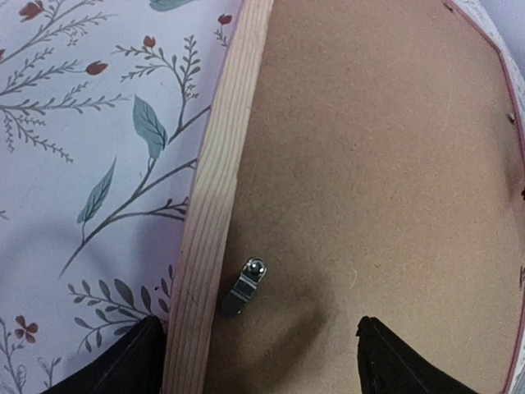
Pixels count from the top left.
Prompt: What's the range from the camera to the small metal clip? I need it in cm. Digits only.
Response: 9.9

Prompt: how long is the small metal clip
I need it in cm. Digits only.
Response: 2.5

